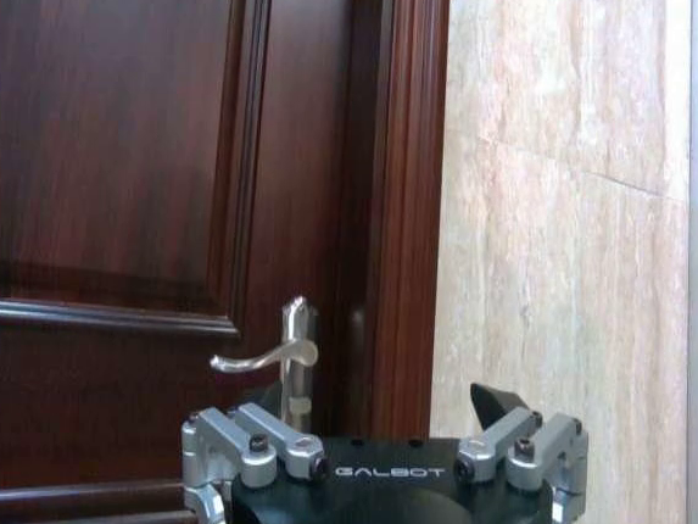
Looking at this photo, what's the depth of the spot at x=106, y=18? 43.1 cm
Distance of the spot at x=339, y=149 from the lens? 51.6 cm
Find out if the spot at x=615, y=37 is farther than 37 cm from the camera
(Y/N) Y
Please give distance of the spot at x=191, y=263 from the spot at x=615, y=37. 64.2 cm
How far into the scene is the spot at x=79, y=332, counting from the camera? 40.7 cm
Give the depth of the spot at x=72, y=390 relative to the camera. 40.4 cm
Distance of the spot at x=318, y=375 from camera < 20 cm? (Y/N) N
